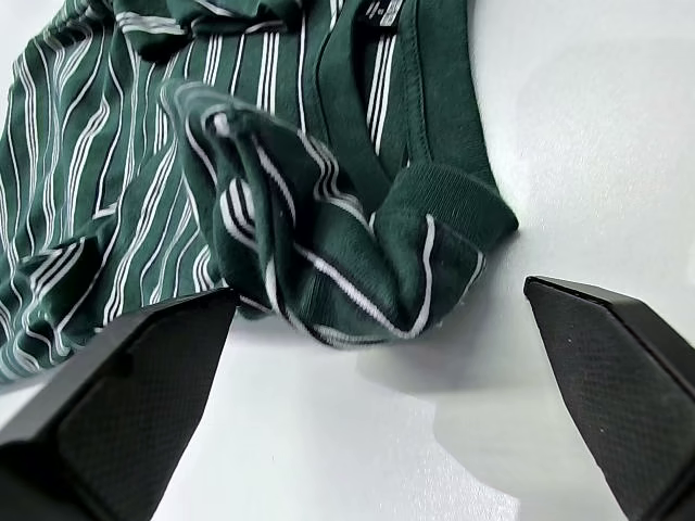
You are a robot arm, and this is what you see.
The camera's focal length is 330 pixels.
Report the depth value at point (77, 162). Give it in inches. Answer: 8.1 inches
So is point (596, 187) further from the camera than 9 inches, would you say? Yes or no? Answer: no
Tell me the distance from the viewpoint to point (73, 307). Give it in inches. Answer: 6.9 inches
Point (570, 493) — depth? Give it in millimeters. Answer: 88 millimeters
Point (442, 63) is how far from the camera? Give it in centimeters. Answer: 11.8 centimeters
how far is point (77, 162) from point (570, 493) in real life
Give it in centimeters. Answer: 29.1 centimeters
